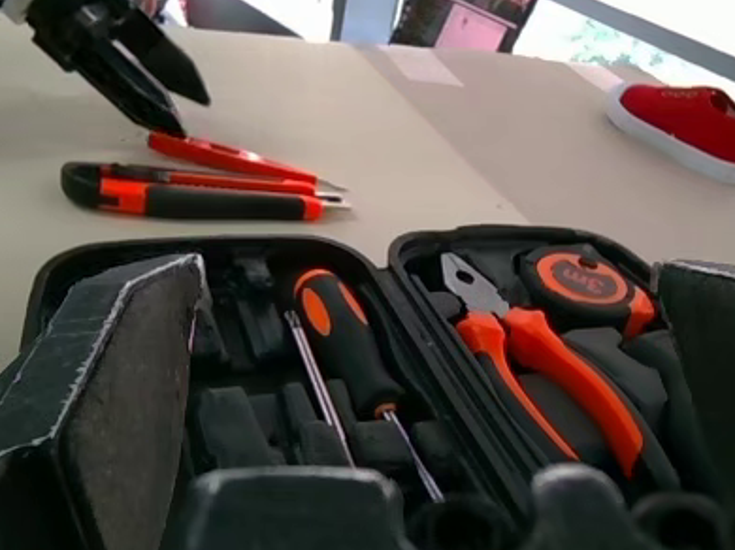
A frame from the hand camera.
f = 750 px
**How far away does the spot at [264, 507] sit from the point where this was shot, in meters? Reply in plain English.**
0.050 meters or so.

**Tell me which of the spot at [389, 323] and the spot at [85, 38] is more distant from the lens. Reply in plain English.**
The spot at [85, 38] is further.

**Give me the depth of the spot at [100, 368]. Measure in meters. Reply in plain English.**
That's 0.066 meters.

**which of the spot at [528, 217] and the spot at [617, 264] does the camera see from farther away
Reply in plain English.**
The spot at [528, 217], by depth.

**From the camera, how far is the spot at [364, 381], in meters? Reply in plain English.**
0.276 meters or so.

